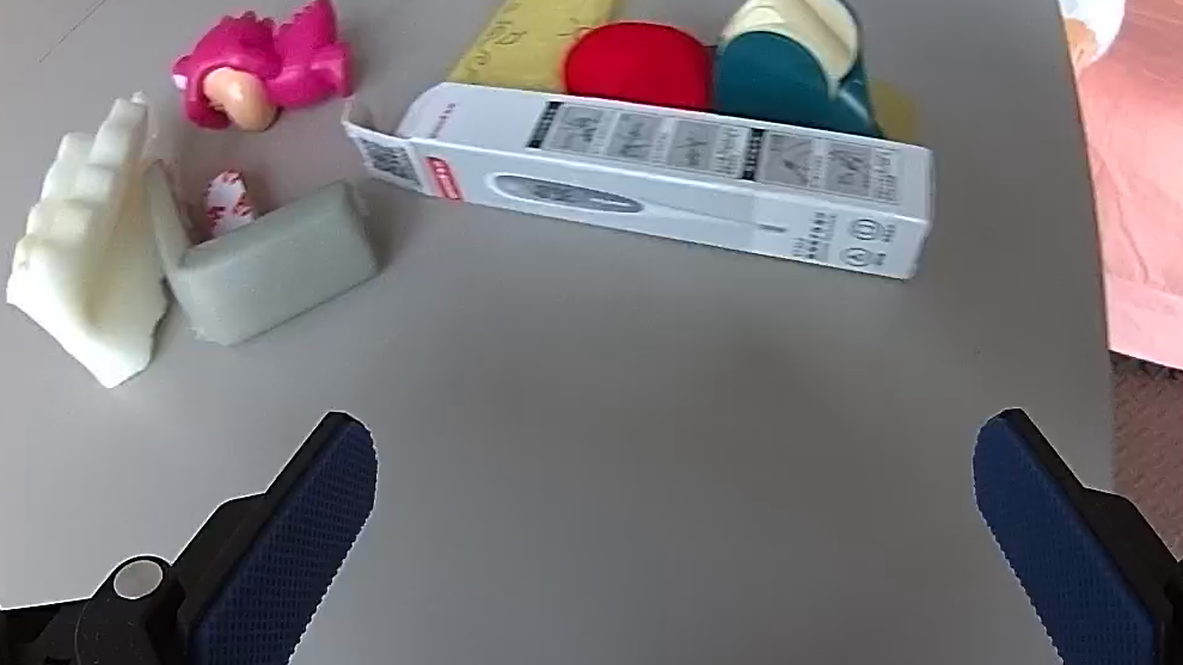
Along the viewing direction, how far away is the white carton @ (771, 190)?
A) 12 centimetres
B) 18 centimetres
B)

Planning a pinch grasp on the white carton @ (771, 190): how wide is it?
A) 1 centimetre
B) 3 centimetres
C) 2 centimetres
B)

